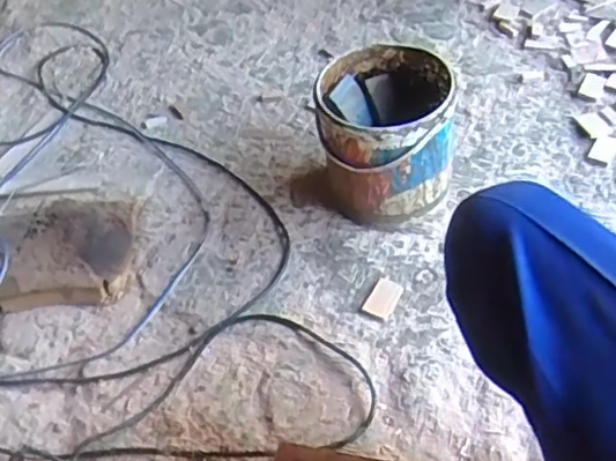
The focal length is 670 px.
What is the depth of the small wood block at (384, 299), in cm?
86.9
